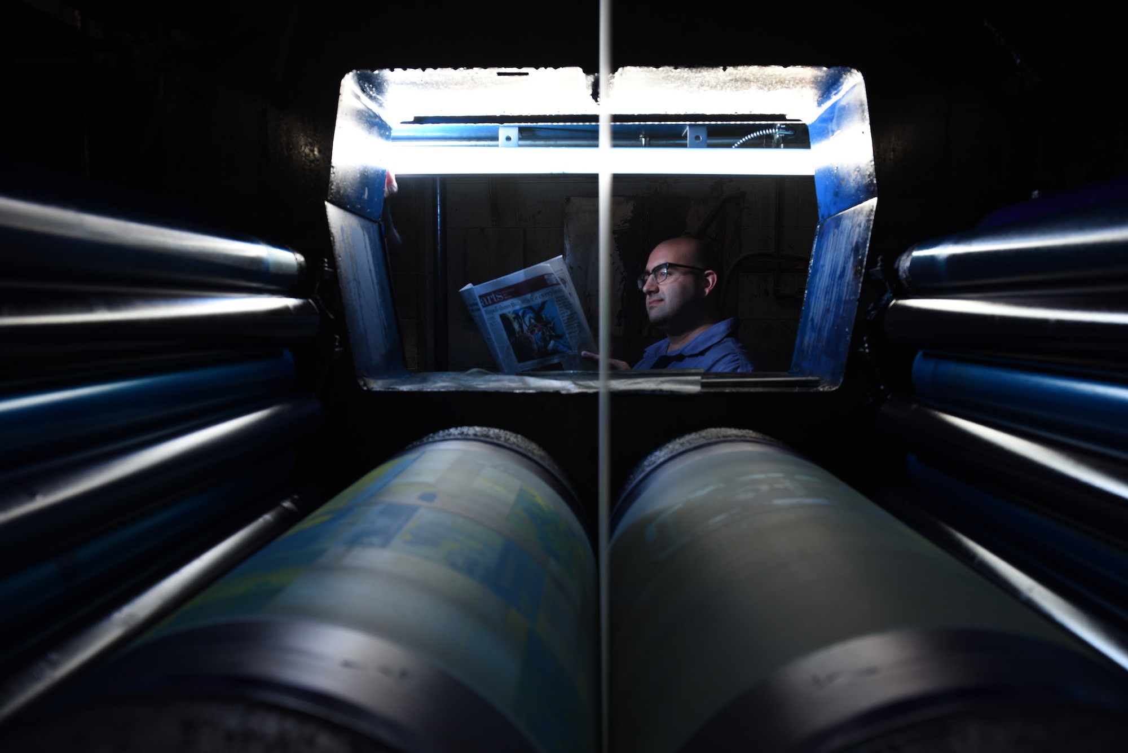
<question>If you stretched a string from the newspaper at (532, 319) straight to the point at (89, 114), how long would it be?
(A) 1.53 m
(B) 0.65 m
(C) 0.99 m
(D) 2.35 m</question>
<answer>C</answer>
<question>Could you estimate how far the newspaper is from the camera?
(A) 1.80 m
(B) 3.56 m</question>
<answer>A</answer>
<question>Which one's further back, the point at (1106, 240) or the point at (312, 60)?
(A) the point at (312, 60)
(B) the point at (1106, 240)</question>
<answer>A</answer>
